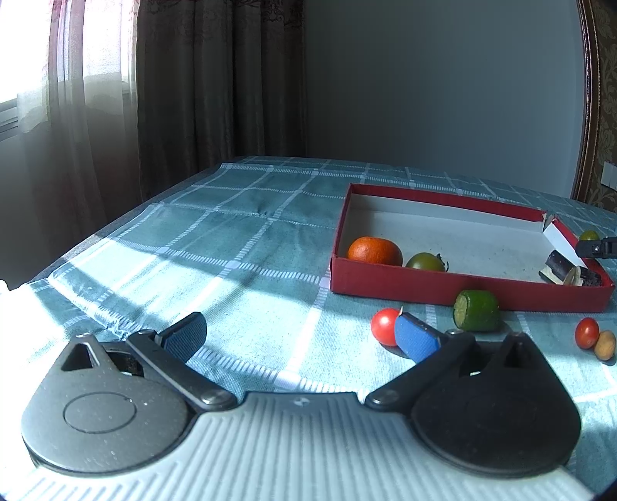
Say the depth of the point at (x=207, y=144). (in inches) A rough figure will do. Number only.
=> 32
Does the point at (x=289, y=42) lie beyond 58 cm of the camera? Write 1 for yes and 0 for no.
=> 1
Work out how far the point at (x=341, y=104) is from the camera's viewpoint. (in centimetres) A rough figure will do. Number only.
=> 119
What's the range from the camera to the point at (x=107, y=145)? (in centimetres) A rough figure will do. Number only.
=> 61
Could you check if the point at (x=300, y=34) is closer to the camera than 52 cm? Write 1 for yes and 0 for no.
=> 0
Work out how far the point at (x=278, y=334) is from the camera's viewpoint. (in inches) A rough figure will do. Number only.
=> 8
